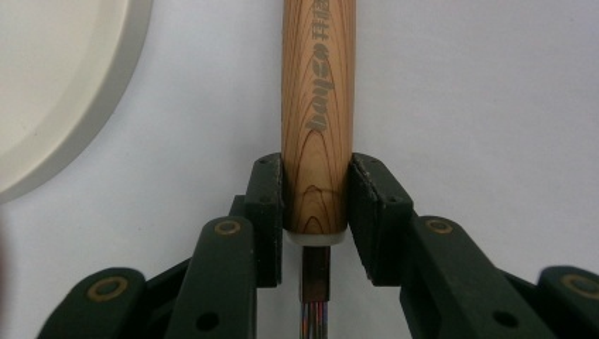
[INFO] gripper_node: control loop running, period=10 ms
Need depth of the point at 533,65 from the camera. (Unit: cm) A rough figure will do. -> 11 centimeters.
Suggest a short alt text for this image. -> Gripper holding a wood-grain handle
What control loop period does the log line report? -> The log line reports a period of 10 ms.
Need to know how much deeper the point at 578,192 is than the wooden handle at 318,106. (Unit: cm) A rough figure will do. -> 3 centimeters.
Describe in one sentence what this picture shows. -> A dark two-fingered gripper holds a wood-grain handle with grey lettering over a white surface, with part of a round, pale object at the upper left.
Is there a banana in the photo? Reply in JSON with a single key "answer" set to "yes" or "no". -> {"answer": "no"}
